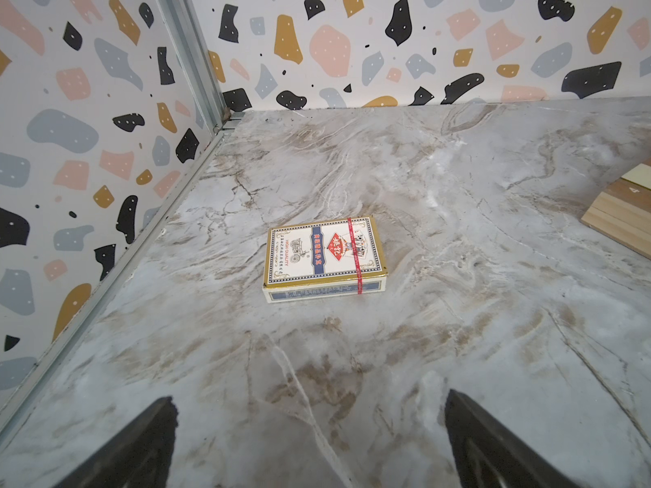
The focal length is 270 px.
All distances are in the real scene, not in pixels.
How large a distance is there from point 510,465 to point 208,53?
1.704 ft

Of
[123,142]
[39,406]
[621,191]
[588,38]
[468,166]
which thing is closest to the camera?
[39,406]

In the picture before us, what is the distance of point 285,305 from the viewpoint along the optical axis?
206mm

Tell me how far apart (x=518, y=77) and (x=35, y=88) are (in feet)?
1.74

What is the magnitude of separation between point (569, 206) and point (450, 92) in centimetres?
22.9

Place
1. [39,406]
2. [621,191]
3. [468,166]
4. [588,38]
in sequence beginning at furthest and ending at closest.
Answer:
[588,38] > [468,166] > [621,191] > [39,406]

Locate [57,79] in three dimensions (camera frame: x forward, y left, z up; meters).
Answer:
(0.249, 0.252, 0.145)

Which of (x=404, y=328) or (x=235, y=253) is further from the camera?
(x=235, y=253)

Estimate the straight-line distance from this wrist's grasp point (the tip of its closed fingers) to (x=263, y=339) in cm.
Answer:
10.4

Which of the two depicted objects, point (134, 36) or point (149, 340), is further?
point (134, 36)

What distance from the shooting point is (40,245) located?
238mm

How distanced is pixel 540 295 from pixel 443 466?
0.416 feet

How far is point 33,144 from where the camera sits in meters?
0.23

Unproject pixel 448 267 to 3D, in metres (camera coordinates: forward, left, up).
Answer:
(0.215, -0.094, -0.017)

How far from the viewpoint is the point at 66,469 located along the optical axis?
0.483 ft

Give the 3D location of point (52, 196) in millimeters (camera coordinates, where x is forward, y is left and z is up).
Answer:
(247, 258, 42)

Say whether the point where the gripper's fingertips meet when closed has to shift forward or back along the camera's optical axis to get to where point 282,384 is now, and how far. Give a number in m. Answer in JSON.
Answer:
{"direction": "forward", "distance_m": 0.075}

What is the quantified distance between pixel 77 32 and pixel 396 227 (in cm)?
35.8

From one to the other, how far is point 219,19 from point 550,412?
1.688ft

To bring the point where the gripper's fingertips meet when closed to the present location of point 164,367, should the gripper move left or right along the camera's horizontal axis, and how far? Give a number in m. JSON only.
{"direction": "left", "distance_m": 0.107}

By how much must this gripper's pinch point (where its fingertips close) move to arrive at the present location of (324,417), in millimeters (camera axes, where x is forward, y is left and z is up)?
(62, -4, -41)

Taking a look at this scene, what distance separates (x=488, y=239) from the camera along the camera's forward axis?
0.755 feet

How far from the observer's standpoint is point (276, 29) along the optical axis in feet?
1.24

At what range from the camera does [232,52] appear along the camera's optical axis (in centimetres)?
40.6

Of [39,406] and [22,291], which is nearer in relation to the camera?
[39,406]

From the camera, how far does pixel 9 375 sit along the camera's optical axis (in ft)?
0.70

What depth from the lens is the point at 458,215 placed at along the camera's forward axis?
25.0cm
